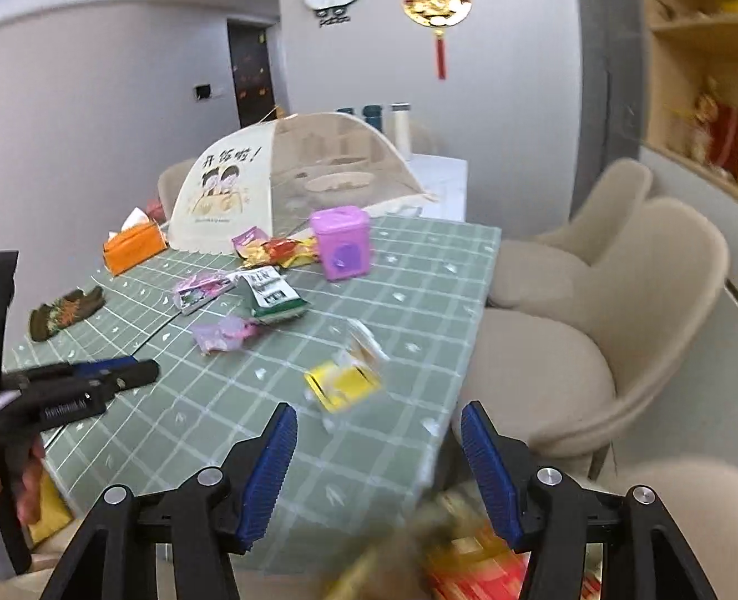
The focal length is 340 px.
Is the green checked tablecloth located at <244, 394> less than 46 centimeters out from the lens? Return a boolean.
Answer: True
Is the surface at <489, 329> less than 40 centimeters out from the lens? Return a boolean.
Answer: False
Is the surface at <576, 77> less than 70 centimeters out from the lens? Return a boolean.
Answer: False
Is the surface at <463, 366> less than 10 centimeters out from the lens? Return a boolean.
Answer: False
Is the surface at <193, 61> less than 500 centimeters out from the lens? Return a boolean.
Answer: True
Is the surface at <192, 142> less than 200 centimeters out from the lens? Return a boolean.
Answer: False
